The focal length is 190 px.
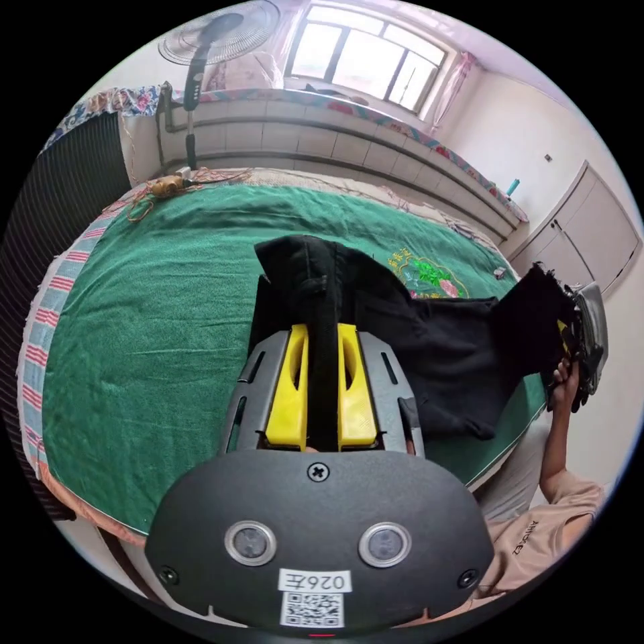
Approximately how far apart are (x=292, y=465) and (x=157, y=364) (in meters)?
0.267

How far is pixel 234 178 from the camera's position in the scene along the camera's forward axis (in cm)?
44.0

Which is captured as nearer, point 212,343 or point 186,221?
point 212,343

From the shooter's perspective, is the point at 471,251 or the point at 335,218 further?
the point at 471,251

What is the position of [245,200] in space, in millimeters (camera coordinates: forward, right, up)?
(367, -186, 300)

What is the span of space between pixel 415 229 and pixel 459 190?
4.464ft

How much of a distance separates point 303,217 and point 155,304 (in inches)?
14.06

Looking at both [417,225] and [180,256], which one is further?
[417,225]

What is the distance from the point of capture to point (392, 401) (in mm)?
73

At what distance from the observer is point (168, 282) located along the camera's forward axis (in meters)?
0.254

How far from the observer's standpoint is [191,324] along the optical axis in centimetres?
23.5

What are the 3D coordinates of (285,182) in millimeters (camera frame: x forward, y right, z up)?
(486, -120, 455)

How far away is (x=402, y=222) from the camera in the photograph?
1.610 feet

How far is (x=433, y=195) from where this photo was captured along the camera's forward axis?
3.847ft

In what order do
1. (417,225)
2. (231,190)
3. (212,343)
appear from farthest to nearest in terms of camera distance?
(417,225)
(231,190)
(212,343)

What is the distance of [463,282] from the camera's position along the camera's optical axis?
0.457 meters

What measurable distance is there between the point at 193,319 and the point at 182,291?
63mm

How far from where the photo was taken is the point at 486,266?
58.4cm

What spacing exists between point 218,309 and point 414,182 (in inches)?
62.85

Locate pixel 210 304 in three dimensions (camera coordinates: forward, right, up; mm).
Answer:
(256, -172, 34)

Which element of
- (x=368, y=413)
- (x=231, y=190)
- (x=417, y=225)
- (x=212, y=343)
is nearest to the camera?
(x=368, y=413)

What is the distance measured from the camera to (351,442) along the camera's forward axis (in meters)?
0.062

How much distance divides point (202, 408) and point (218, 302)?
0.503ft
